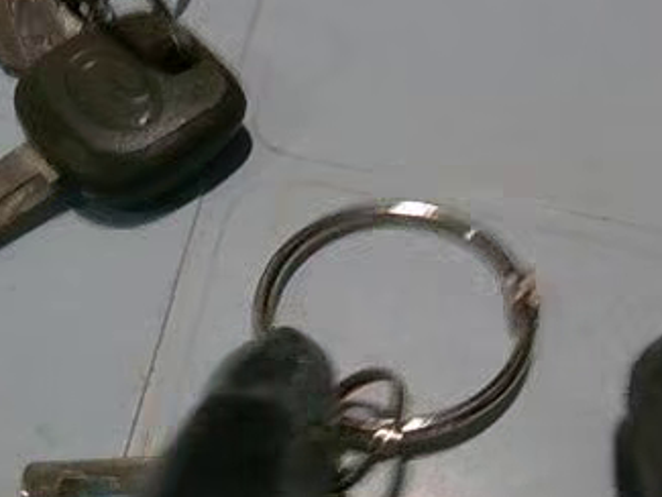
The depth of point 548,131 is 146 mm.
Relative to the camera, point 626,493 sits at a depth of 105 mm.
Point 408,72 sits 157 mm from the camera.
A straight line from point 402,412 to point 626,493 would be 32 mm long.
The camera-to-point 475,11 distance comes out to 167 mm.
